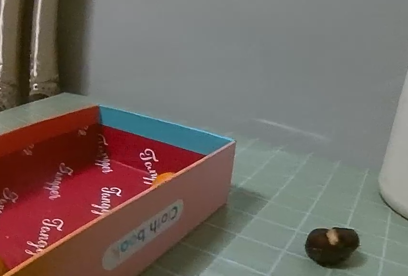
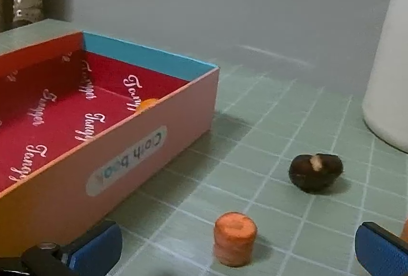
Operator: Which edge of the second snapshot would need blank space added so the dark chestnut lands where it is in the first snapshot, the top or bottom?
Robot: top
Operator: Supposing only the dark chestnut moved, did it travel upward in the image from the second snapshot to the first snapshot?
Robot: no
